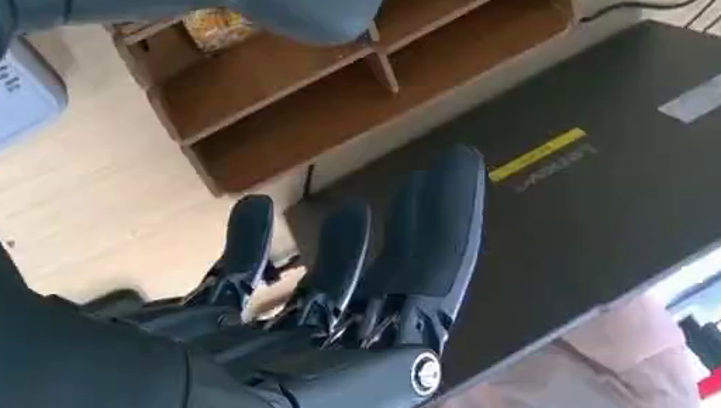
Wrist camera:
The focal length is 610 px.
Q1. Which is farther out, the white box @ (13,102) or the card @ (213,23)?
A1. white box

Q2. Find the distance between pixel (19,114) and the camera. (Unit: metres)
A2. 0.339

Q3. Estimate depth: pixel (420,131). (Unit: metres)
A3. 0.515

